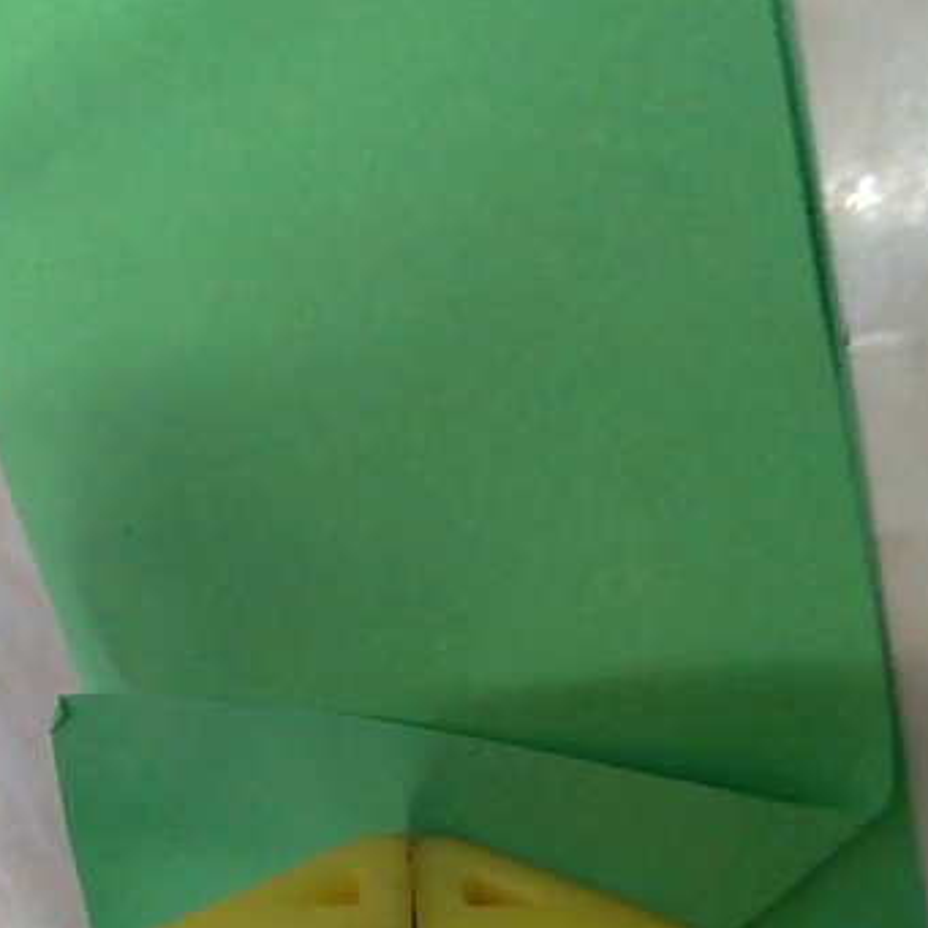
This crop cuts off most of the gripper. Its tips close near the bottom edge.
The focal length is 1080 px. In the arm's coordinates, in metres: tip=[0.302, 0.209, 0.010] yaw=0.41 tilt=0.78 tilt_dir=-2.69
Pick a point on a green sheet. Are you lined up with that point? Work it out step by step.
Green sheet: pixel (352, 164)
Spot straight below the gripper: (424, 881)
Offset right in the picture ≈ -0.006 m
Offset up in the picture ≈ 0.061 m
Picture right, in the arm's axes = (cos(yaw), sin(yaw)) = (cos(0.41), sin(0.41)) = (0.917, 0.399)
Picture up, in the arm's axes = (-sin(yaw), cos(yaw)) = (-0.399, 0.917)
Move = offset right × picture right + offset up × picture up = -0.006 × (0.917, 0.399) + 0.061 × (-0.399, 0.917) = (-0.030, 0.054) m
Goal = tip + move = (0.302, 0.209) + (-0.030, 0.054) = (0.272, 0.263) m
Distance to move = √((-0.030)² + 0.054²) = 0.062 m
Lined up (within 0.02 m)? 0.062 ≥ 0.02, so no
